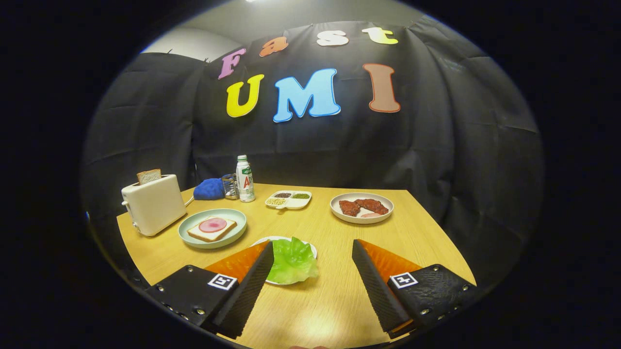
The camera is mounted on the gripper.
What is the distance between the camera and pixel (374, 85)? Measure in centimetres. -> Seen from the camera, pixel (374, 85) lies at a depth of 54.2 centimetres.
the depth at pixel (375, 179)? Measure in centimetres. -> In this image, the depth of pixel (375, 179) is roughly 67.2 centimetres.
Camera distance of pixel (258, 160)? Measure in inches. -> The depth of pixel (258, 160) is 33.4 inches.
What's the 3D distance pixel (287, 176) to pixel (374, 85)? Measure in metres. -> The distance separating pixel (287, 176) and pixel (374, 85) is roughly 0.667 metres.
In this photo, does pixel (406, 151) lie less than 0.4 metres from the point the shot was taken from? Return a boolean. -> false
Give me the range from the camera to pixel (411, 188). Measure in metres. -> Along the camera's viewing axis, pixel (411, 188) is 0.620 metres out.
